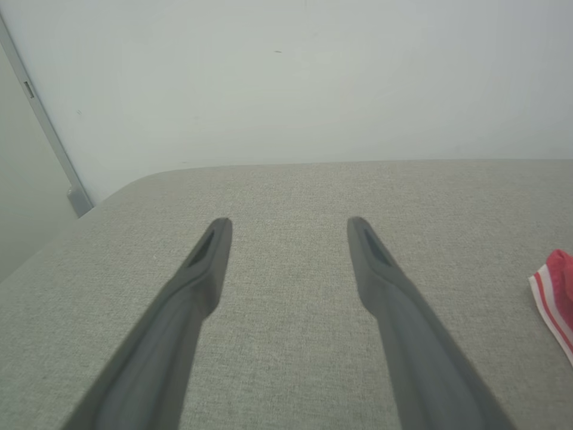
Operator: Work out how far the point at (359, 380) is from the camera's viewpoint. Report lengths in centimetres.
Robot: About 18.8 cm.
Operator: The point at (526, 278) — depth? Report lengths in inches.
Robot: About 8.9 in.
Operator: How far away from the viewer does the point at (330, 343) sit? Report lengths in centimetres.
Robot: About 20.9 cm.
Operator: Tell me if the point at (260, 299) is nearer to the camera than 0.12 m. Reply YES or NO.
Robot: NO.
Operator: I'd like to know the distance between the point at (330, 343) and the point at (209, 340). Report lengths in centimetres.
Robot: About 9.1 cm.
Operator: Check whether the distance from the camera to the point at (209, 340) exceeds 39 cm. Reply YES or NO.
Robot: NO.
